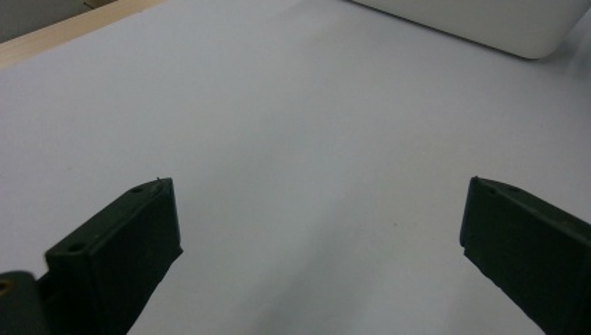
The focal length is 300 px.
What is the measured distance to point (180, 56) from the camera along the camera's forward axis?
299 mm

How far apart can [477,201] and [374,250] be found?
0.100 meters

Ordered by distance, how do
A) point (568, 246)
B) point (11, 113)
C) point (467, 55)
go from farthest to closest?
point (467, 55) → point (11, 113) → point (568, 246)

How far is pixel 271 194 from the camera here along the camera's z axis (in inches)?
7.96

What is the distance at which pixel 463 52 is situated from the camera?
30.7cm

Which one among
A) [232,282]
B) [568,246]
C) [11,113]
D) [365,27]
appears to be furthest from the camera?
[365,27]

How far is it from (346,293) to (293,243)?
4.1 cm

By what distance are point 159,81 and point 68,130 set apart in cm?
8.3

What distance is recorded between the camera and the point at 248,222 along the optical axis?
0.622 ft

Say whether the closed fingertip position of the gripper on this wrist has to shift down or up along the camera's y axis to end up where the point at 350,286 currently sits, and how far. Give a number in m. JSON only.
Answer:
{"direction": "down", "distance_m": 0.058}

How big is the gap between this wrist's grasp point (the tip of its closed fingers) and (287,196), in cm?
9.0

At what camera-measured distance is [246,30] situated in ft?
1.086

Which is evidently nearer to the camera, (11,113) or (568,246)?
(568,246)

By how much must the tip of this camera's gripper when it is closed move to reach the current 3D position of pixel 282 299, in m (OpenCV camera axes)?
(-0.017, 0.063, 0.049)

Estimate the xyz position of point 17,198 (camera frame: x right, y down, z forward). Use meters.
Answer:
(-0.183, 0.020, 0.197)

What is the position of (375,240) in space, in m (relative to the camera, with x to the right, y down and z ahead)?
(0.048, 0.044, 0.183)

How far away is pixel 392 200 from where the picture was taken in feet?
0.658

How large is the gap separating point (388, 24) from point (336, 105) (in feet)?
0.505

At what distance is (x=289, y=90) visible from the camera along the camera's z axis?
26.9 cm

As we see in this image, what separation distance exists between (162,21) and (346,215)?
305mm

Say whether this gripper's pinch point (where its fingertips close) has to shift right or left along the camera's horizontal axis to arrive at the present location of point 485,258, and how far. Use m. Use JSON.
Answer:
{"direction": "right", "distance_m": 0.045}

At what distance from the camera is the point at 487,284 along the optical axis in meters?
0.167

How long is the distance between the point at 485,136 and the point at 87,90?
0.338 meters

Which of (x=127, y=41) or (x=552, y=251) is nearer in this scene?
(x=552, y=251)

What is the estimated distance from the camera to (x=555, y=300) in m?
0.066

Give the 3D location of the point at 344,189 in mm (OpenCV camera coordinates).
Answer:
(33, 14, 205)

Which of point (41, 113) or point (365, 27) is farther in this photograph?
point (365, 27)
